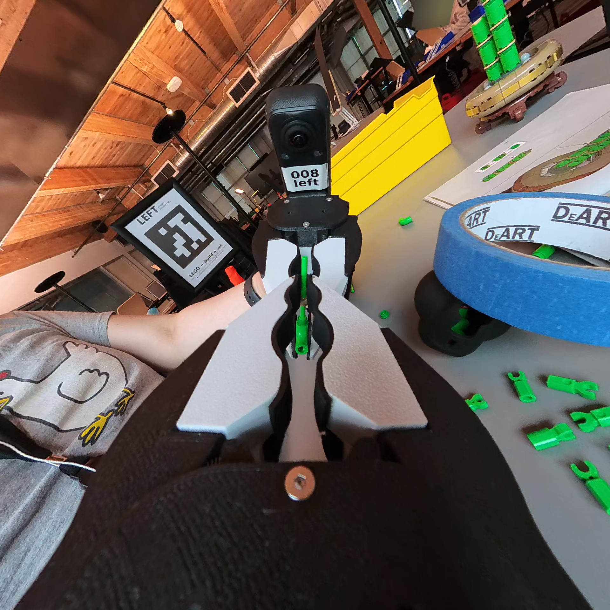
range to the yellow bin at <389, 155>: 44.3 cm.
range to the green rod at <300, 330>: 15.3 cm.
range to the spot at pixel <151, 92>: 453.1 cm.
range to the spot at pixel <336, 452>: 15.9 cm.
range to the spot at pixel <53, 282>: 339.8 cm.
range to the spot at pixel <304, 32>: 495.1 cm.
